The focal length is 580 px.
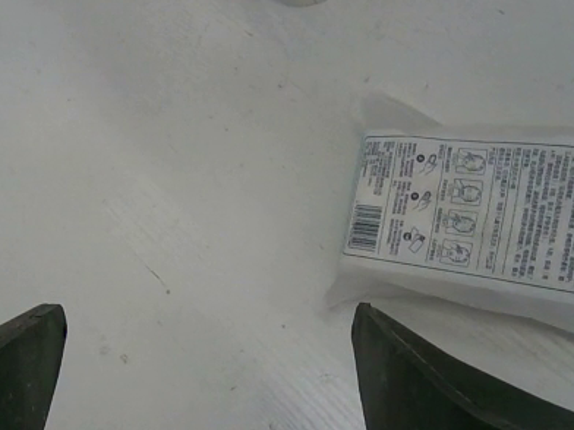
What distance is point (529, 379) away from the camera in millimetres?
256

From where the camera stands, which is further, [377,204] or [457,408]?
[377,204]

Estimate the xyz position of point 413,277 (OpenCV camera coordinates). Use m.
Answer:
(0.052, 0.026, 0.241)

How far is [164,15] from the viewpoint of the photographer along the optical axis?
363mm

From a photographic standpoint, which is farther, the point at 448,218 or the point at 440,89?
the point at 440,89

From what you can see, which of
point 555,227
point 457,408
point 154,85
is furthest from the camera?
point 154,85

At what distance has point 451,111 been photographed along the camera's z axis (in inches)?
11.47

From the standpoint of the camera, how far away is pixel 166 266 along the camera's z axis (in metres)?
0.33

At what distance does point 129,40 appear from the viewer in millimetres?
369

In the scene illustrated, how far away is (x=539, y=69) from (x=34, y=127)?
1.009 ft

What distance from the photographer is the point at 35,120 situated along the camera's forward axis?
0.39 metres

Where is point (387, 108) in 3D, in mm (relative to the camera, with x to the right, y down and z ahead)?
(50, -53, 302)

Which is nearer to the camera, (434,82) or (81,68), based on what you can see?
(434,82)

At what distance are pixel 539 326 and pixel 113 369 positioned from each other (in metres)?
0.23

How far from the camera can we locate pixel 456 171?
23.9cm

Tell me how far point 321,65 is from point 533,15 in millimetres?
103

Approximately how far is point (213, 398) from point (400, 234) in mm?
138

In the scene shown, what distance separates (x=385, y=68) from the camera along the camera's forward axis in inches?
12.08

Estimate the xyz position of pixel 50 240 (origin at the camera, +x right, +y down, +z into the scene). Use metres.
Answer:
(-0.154, 0.016, 0.361)

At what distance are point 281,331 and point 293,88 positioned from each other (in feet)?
0.43

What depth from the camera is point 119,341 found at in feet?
1.08

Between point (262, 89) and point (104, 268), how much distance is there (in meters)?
0.14

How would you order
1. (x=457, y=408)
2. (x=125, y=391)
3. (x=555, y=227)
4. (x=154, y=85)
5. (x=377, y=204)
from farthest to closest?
(x=154, y=85) → (x=125, y=391) → (x=377, y=204) → (x=555, y=227) → (x=457, y=408)
